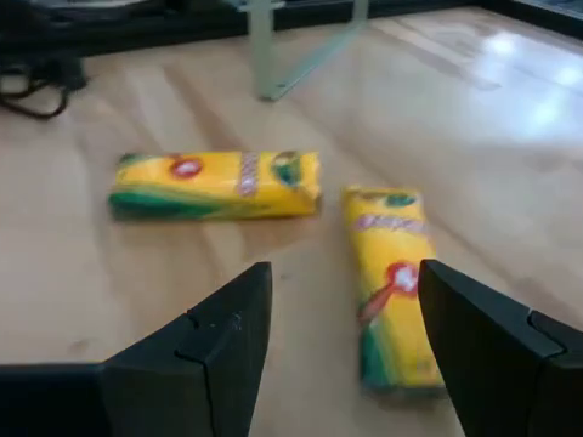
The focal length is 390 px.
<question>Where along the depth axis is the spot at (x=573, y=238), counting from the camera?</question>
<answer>7.2 in</answer>
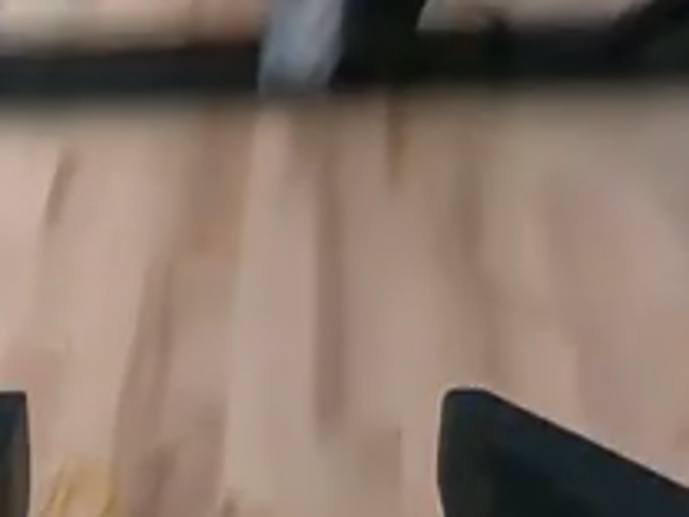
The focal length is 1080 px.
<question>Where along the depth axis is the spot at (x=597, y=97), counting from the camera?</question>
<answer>29.7 in</answer>
